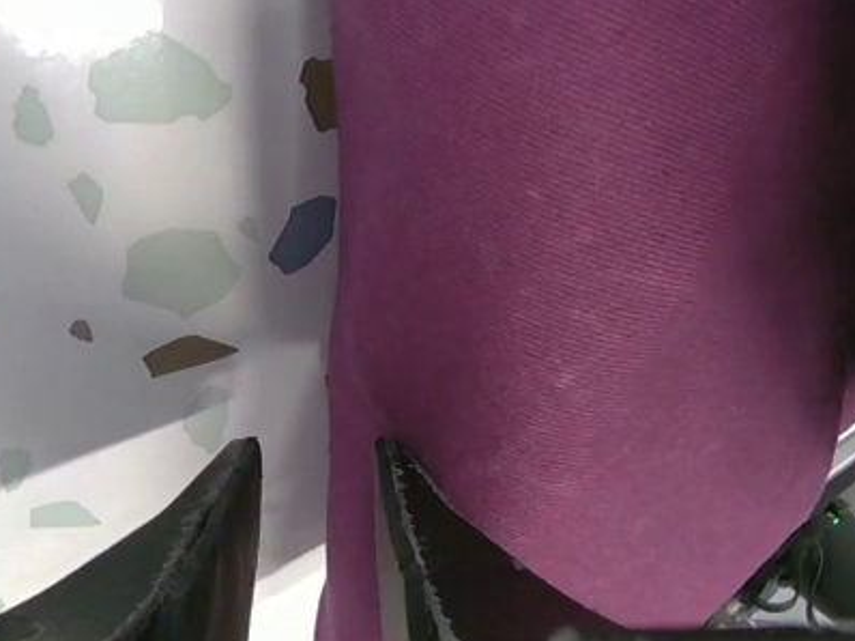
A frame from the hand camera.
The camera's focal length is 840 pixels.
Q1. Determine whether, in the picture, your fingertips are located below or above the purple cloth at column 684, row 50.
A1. below

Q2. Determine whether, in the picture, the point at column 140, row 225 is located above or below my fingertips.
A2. above

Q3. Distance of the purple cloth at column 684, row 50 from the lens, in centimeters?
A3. 11.2 centimeters

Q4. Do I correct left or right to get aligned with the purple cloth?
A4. right

